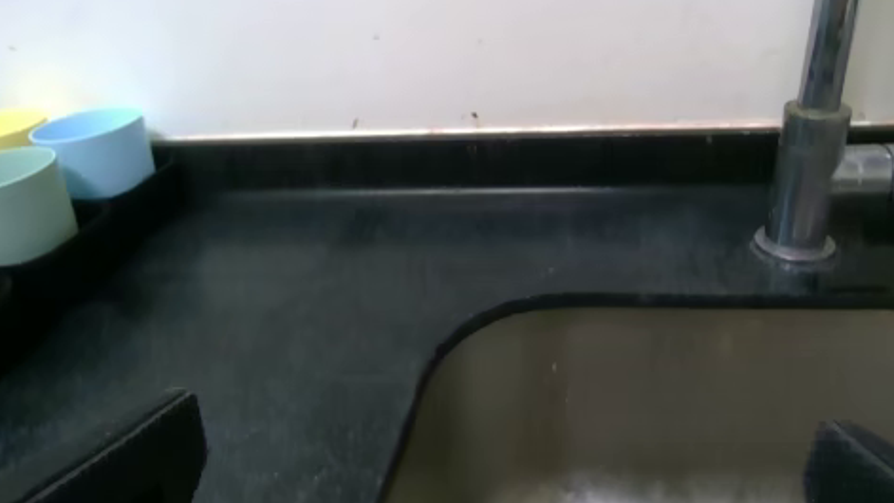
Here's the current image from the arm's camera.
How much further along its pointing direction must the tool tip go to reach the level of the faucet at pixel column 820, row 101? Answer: 29.6 centimetres forward.
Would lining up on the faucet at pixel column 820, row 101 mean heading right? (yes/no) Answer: yes
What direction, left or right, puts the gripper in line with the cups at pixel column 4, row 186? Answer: Hmm, left.
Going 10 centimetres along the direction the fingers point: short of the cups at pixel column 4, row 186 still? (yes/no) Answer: yes
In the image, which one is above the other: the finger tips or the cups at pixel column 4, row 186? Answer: The cups at pixel column 4, row 186 appears above the finger tips in the image.
